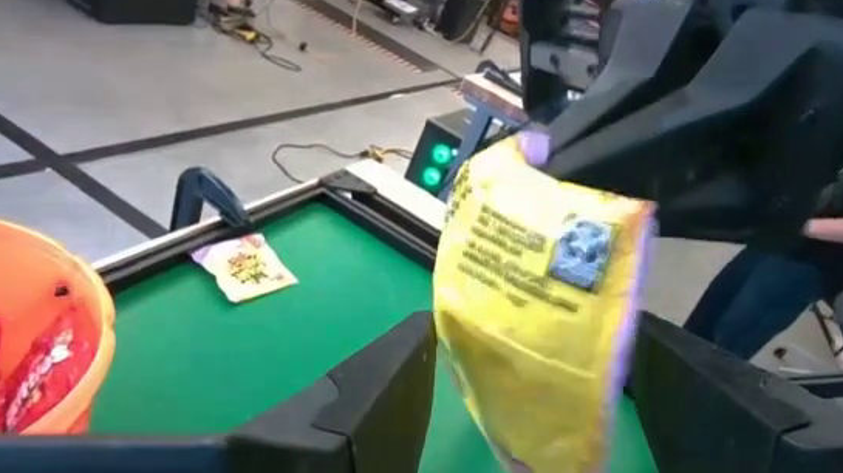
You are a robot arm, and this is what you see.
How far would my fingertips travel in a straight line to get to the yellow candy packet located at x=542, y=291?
roughly 2.0 centimeters
